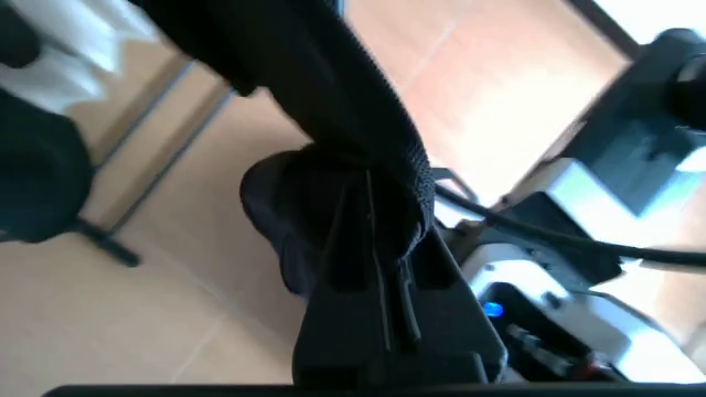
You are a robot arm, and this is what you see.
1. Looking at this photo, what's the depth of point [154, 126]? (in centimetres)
About 119.2 centimetres
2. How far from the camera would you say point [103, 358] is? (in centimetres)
About 116.2 centimetres
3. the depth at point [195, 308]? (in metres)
About 1.203 metres
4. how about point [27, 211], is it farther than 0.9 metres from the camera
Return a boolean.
False
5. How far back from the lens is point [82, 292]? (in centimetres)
About 116.1 centimetres
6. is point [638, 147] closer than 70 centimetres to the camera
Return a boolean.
True
